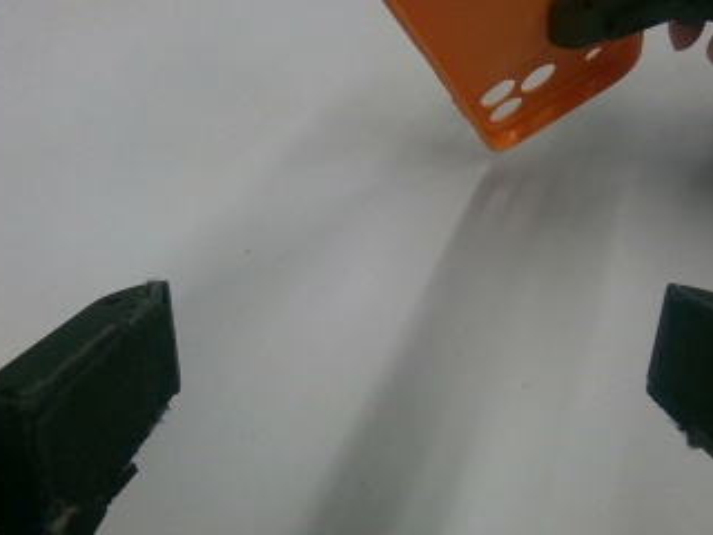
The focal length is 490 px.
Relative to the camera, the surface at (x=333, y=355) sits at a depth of 7.4 inches.
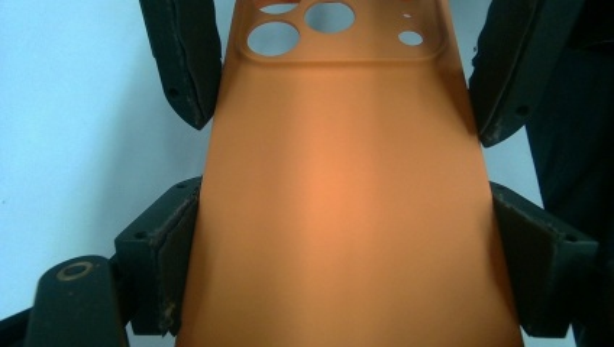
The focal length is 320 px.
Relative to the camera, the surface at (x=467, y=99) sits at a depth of 3.2 inches.
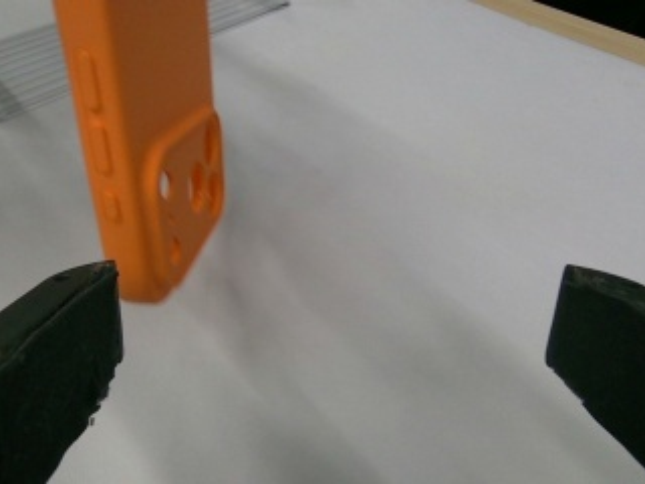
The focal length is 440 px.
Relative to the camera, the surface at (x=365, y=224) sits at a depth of 8.4 inches.
